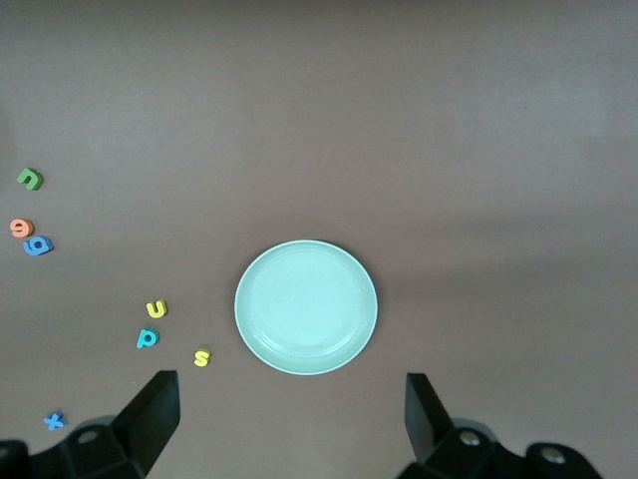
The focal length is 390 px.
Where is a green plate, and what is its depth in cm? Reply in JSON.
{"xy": [305, 306], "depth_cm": 55.5}
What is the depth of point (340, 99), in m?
0.502
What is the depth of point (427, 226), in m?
0.534
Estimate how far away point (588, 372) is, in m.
0.577
